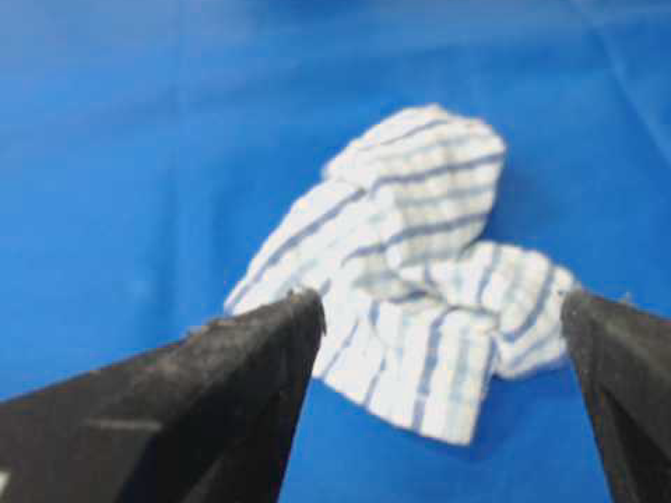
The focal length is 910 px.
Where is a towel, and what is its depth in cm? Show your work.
Position in the image: (436, 310)
Edges: (315, 186), (552, 365)
Span in pixels = √((552 − 315)² + (365 − 186)²) = 297 px
True span ≈ 14.2 cm
Distance from the camera = focal length × true span / span in pixels = 910 × 14.2 / 297 = 43.5 cm
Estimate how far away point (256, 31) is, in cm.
65.0
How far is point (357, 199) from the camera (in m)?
0.42
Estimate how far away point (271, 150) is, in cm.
53.9
